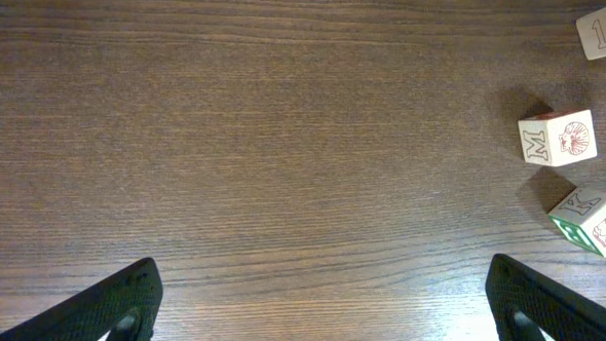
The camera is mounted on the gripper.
Query: How far away does the pale wood block at pixel (591, 217) sit from the point where this was shot? Use cm.
Result: 21.2 cm
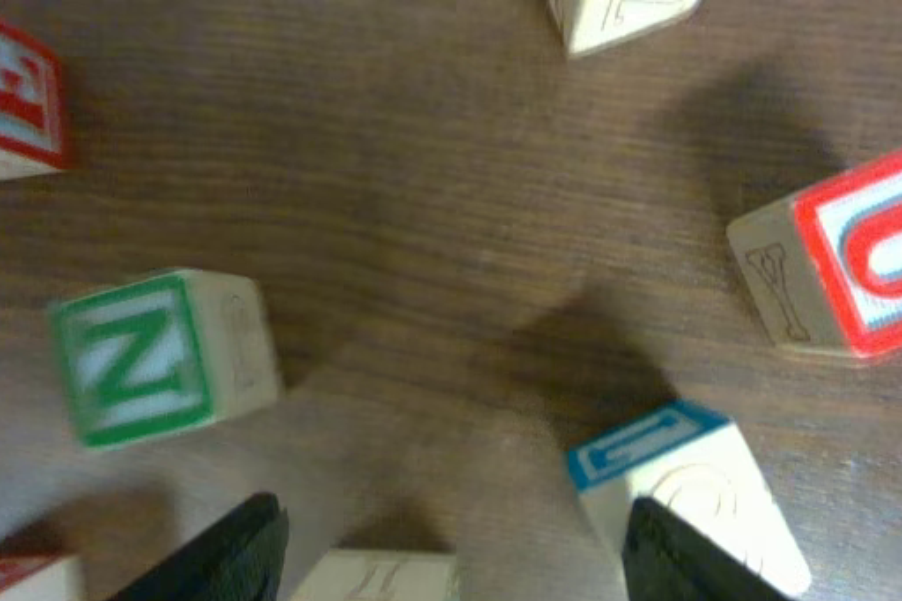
Query: How far away does the red-faced block at pixel (876, 256) sit from the point where this was shot? Use cm.
Result: 9.8 cm
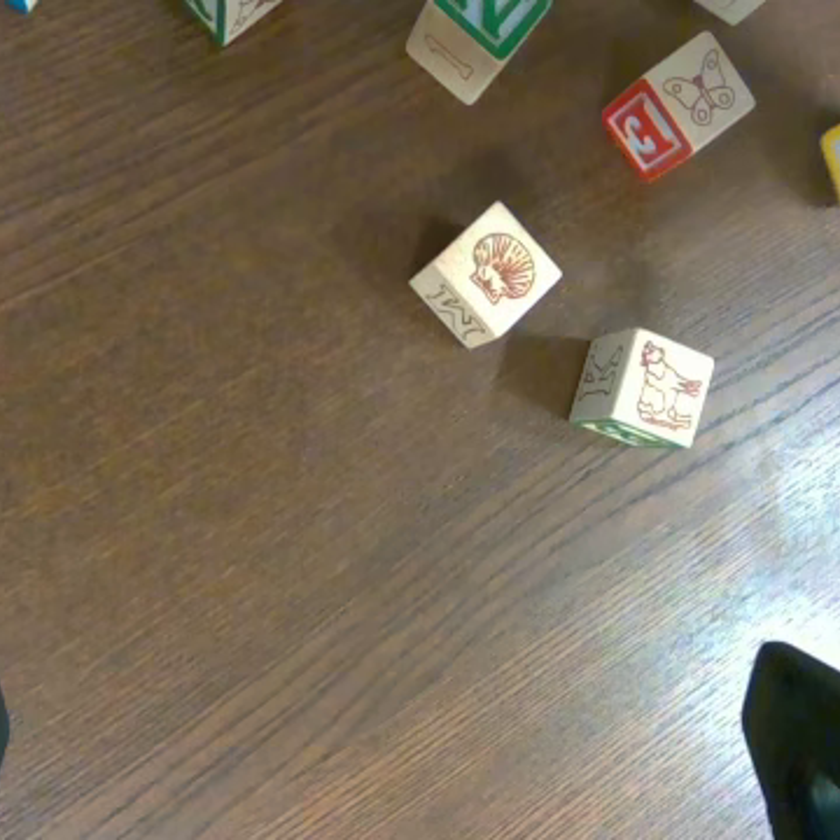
Query: How far away does the pale wood block at pixel (645, 376) sit from the point where this was shot? Use cm.
Result: 23.4 cm
